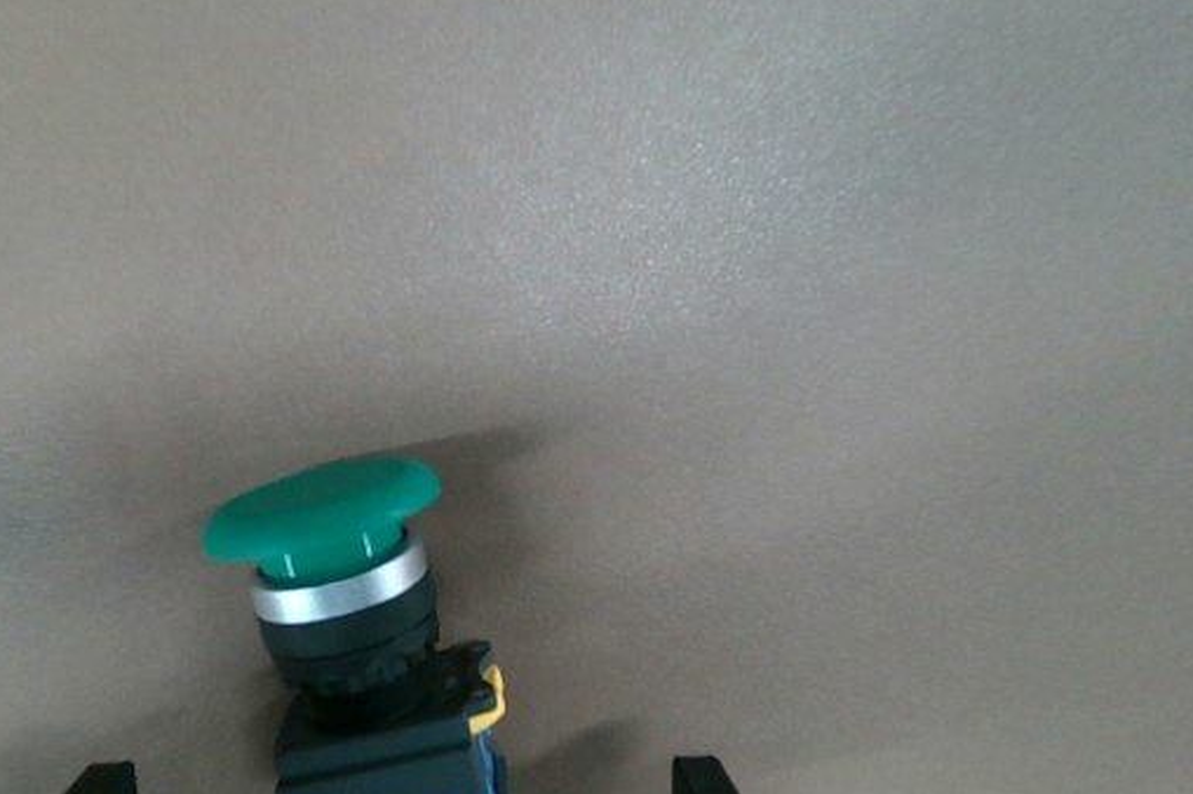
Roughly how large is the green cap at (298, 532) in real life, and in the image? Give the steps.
Physical span ≈ 3.8 cm
Edges: (222, 558), (438, 486)
Apparent span = √((438 - 222)² + (558 - 486)²) = 228 px
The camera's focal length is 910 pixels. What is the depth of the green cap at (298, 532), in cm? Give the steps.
Depth = focal length × physical span / apparent span = 910 × 3.8 / 228 = 15.2 cm
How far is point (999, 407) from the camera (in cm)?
16.5
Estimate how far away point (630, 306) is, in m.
0.164
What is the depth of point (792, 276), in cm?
16.3
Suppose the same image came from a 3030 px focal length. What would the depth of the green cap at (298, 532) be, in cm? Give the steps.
Depth = focal length × physical span / apparent span = 3030 × 3.8 / 228 = 50.5 cm
